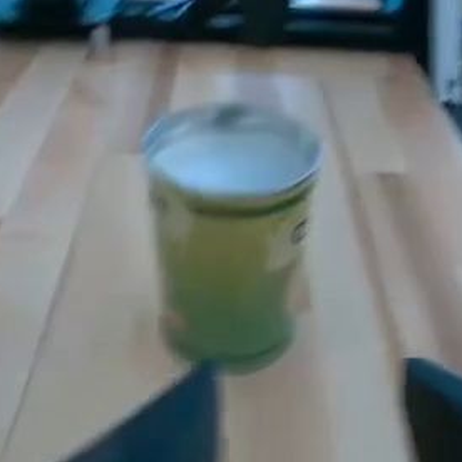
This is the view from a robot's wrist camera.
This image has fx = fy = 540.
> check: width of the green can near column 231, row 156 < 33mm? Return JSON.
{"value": false}
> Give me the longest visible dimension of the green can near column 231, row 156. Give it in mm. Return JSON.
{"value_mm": 114}
